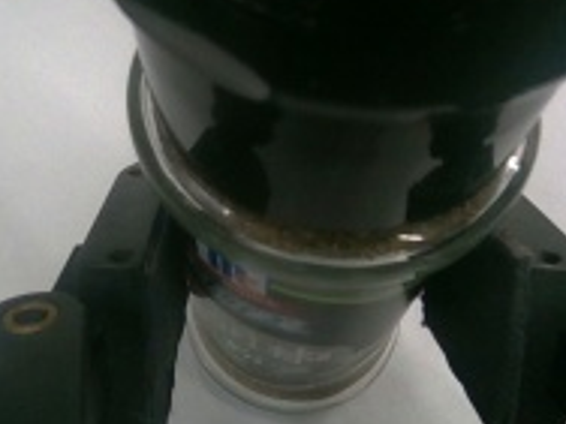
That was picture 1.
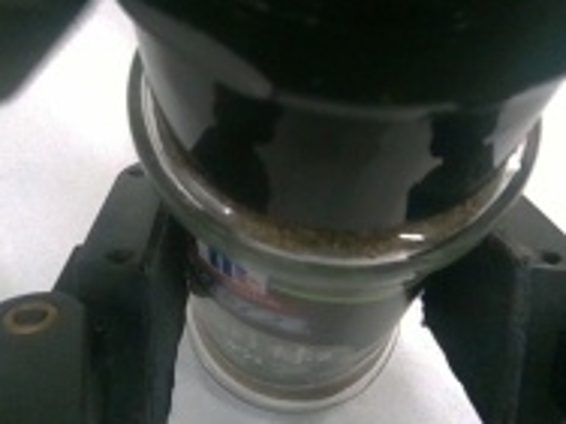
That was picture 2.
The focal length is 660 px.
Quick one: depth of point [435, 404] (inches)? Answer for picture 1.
5.1

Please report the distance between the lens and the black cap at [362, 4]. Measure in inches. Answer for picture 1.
1.6

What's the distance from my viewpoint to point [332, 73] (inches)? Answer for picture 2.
1.4

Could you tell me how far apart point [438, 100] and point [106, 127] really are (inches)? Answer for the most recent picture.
5.0

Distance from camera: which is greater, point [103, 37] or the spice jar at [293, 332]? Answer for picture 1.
point [103, 37]

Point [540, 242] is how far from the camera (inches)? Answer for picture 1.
3.0

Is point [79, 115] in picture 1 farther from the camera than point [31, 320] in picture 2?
yes

